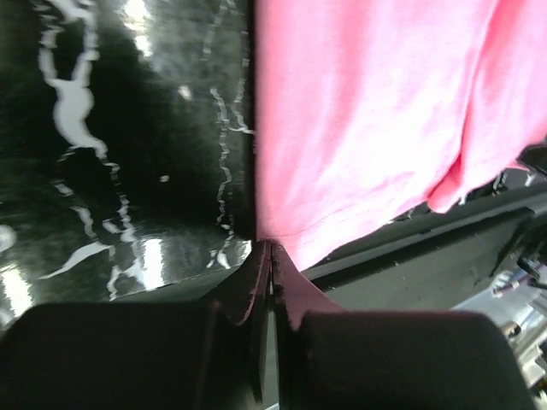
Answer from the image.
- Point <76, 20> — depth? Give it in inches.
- 3.1 in
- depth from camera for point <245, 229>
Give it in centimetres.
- 14.8 cm
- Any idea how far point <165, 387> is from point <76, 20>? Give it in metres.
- 0.088 m
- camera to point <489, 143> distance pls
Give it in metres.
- 0.192 m
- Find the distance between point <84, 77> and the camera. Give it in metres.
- 0.086 m
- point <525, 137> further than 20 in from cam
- no
